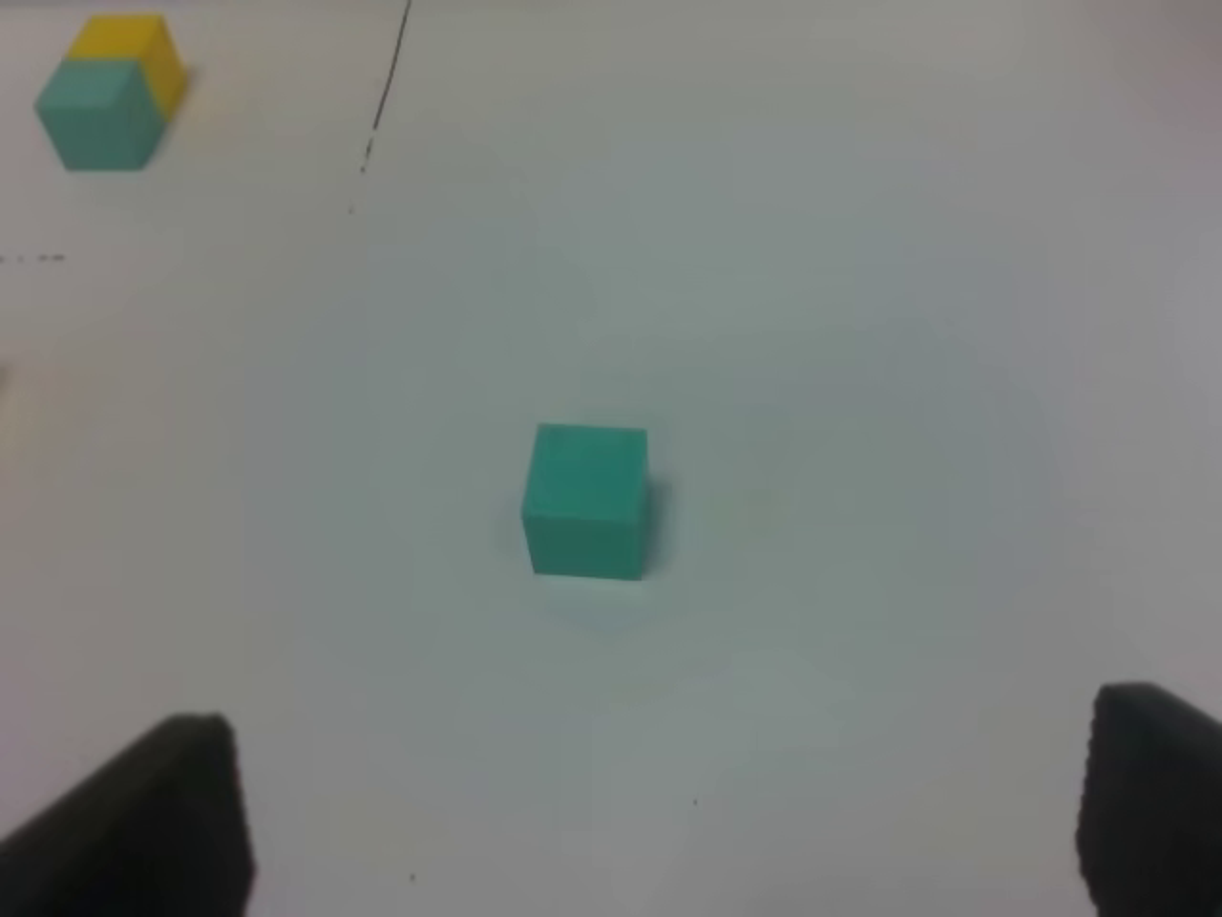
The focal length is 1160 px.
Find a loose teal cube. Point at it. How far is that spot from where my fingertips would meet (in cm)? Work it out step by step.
Where the fingertips would meet: at (639, 749), depth: about 12.0 cm
Loose teal cube: at (587, 501), depth: about 33.4 cm
Ahead = object depth - fingertip depth = 33.4 - 12.0 = 21.4 cm
Right of the fingertips: about -1.1 cm
Down from the fingertips: about -1.8 cm
Distance = sqrt(ahead^2 + right^2 + down^2) = sqrt(21.4^2 + (-1.1)^2 + (-1.8)^2) = 21.5 cm
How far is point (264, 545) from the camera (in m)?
0.37
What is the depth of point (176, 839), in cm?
10.3
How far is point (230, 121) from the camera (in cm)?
50.9
